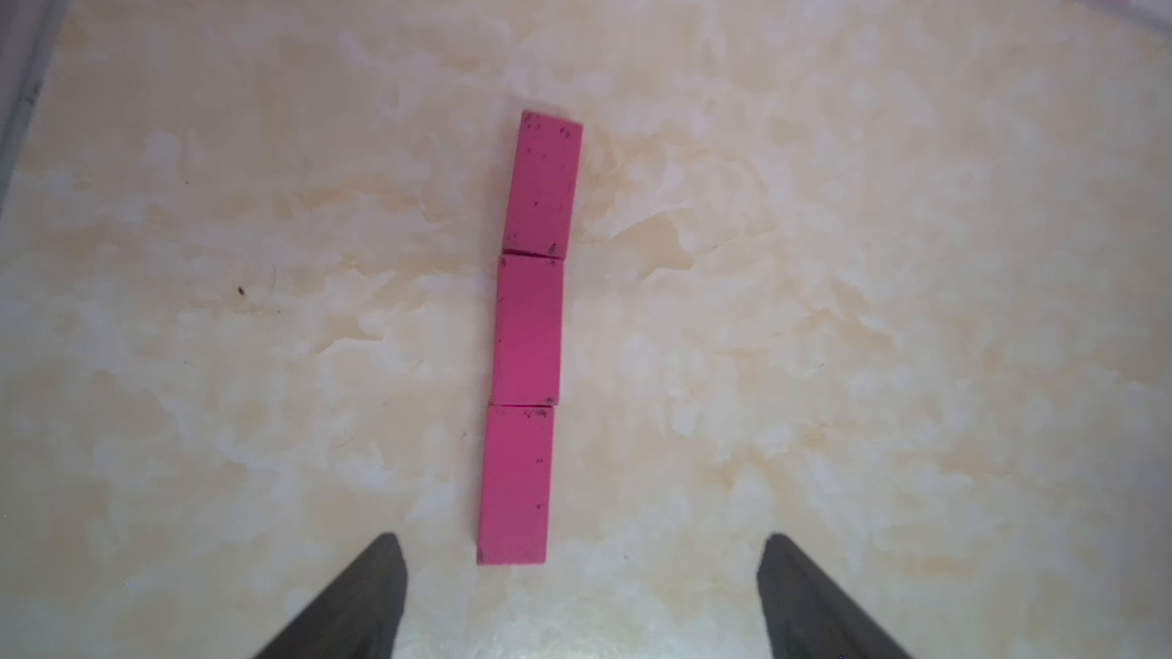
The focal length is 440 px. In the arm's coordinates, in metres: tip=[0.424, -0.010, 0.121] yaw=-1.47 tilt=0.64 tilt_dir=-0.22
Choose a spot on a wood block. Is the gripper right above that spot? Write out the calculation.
Wood block: at (532, 276)
Where the gripper would land: (533, 468)
Error right in the picture ≈ -0.001 m
Error up in the picture ≈ 0.076 m
Picture right, in the arm's axes = (cos(yaw), sin(yaw)) = (cos(-1.47), sin(-1.47)) = (0.101, -0.995)
Picture up, in the arm's axes = (-sin(yaw), cos(yaw)) = (0.995, 0.101)
Move = error right * picture right + error up * picture up = -0.001 * (0.101, -0.995) + 0.076 * (0.995, 0.101) = (0.076, 0.009) m
Target = tip + move = (0.424, -0.010) + (0.076, 0.009) = (0.500, -0.001) m
Distance to move = sqrt(0.076^2 + 0.009^2) = 0.077 m
Lined up (within 0.02 m)? 0.077 >= 0.02, so no
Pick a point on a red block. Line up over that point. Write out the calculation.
Red block: at (550, 138)
Where the gripper would land: (533, 468)
Error right in the picture ≈ 0.006 m
Error up in the picture ≈ 0.134 m
Picture right, in the arm's axes = (cos(yaw), sin(yaw)) = (cos(-1.47), sin(-1.47)) = (0.101, -0.995)
Picture up, in the arm's axes = (-sin(yaw), cos(yaw)) = (0.995, 0.101)
Move = error right * picture right + error up * picture up = 0.006 * (0.101, -0.995) + 0.134 * (0.995, 0.101) = (0.134, 0.008) m
Target = tip + move = (0.424, -0.010) + (0.134, 0.008) = (0.558, -0.002) m
Distance to move = sqrt(0.134^2 + 0.008^2) = 0.134 m
Lined up to begin with (within 0.02 m)? 0.134 >= 0.02, so no
